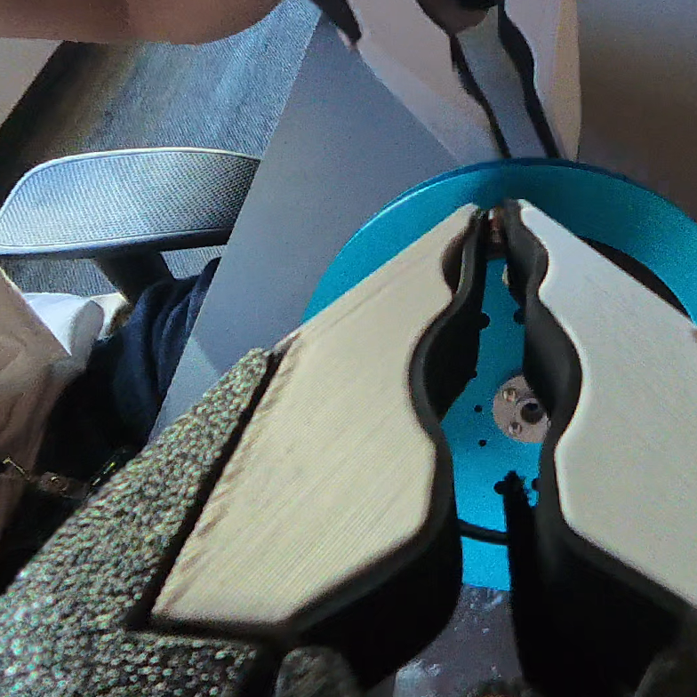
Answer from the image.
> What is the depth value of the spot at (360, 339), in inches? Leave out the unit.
3.9
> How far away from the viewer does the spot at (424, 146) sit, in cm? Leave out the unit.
32.0
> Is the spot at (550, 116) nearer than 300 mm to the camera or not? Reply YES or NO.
YES
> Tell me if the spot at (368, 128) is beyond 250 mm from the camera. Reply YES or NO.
YES
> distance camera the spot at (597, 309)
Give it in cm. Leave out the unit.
9.6
